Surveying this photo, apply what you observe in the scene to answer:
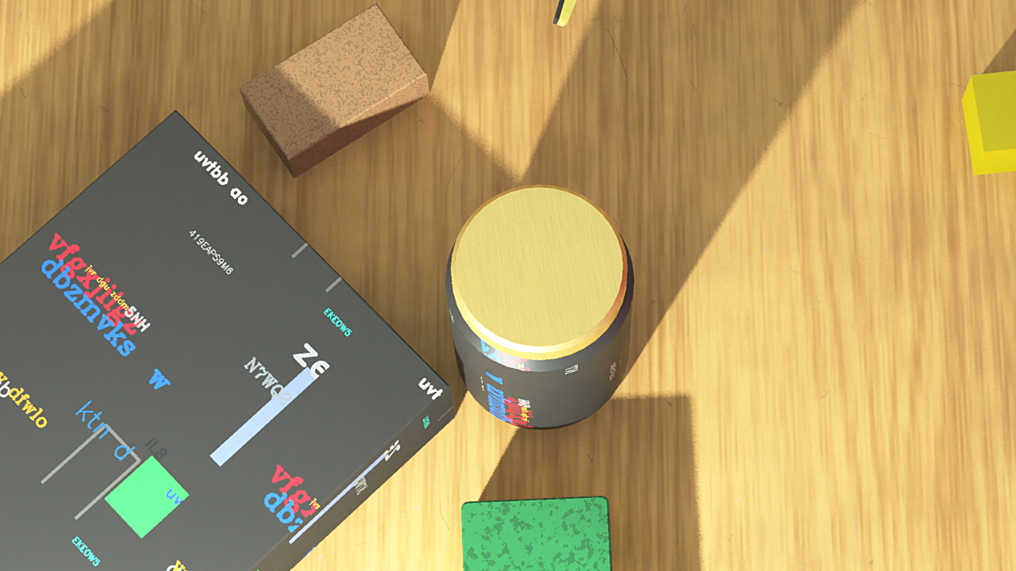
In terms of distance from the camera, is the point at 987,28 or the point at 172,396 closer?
the point at 172,396

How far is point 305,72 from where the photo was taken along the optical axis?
4.130 ft

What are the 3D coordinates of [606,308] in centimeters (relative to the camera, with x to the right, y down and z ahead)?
(4.1, 1.0, 111.8)

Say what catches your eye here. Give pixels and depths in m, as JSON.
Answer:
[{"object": "jar", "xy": [540, 306], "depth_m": 1.119}]

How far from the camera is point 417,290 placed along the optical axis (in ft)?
4.116

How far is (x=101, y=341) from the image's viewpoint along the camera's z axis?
119.1cm

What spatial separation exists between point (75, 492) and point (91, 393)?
0.147 feet

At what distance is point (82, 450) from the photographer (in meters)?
1.177

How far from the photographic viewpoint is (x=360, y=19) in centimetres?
126.6

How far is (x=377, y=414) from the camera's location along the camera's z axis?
117.9 cm

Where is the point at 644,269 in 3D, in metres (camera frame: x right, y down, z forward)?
(0.064, -0.008, 1.255)

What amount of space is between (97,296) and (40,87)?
0.142 metres

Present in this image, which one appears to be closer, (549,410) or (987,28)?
(549,410)

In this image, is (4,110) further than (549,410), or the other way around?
(4,110)

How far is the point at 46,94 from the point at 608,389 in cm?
30.9

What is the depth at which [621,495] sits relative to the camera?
4.015 ft

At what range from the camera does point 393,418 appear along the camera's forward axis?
117.8 cm

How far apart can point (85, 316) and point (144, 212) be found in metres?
0.054
